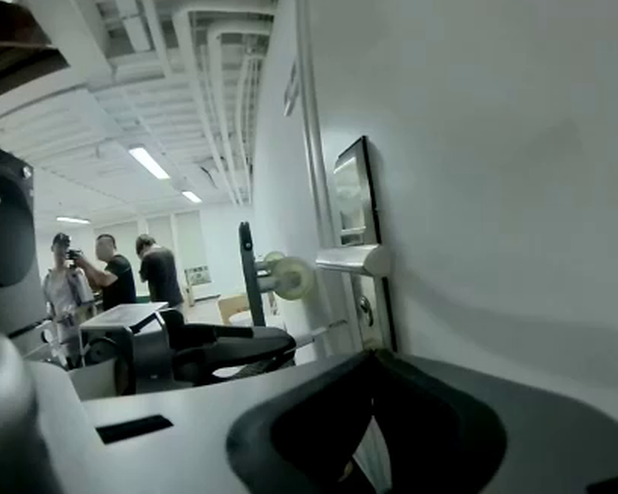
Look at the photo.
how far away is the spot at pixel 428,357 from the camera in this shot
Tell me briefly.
Somewhere near 190 millimetres.

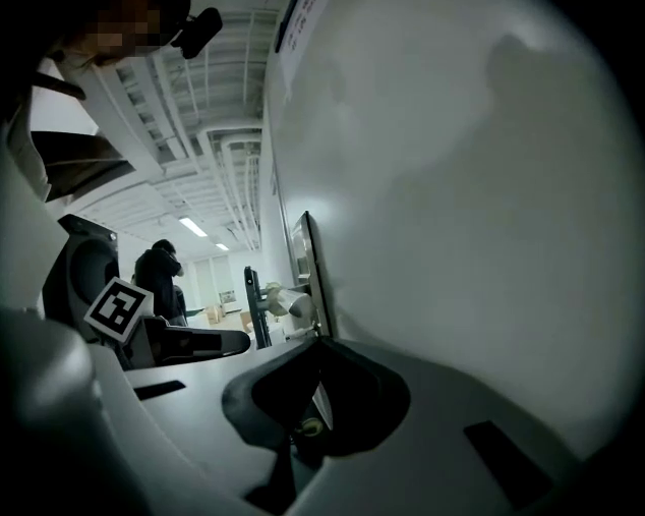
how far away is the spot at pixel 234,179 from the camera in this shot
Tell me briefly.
Somewhere near 1540 millimetres.

